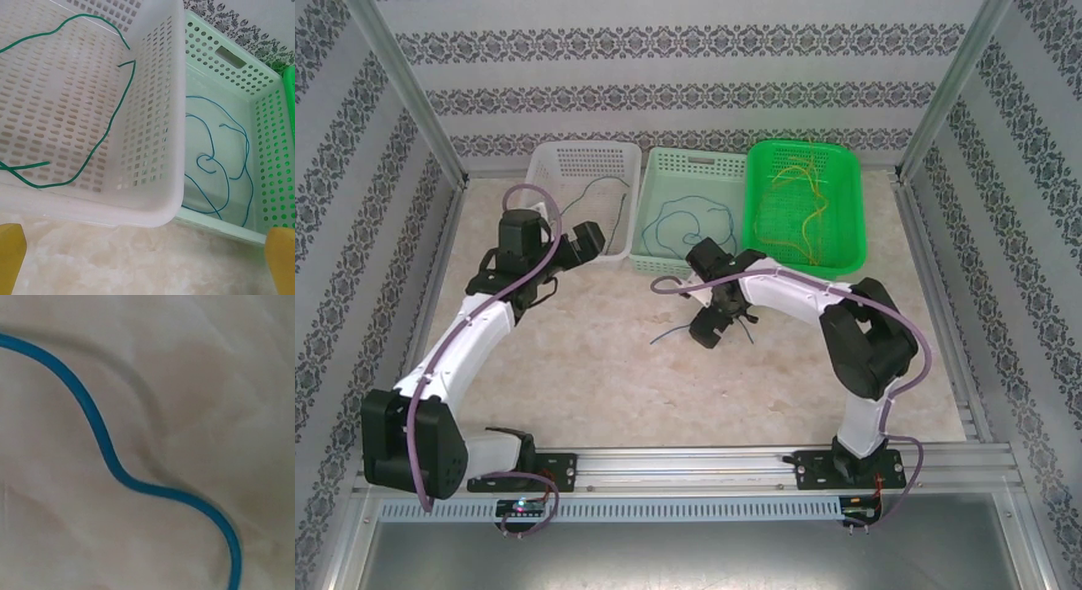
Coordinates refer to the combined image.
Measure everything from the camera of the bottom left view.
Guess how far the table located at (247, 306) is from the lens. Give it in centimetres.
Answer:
11.4 cm
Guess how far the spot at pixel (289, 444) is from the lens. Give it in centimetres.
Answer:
12.9 cm
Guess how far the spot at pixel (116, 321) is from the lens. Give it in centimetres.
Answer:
10.9 cm
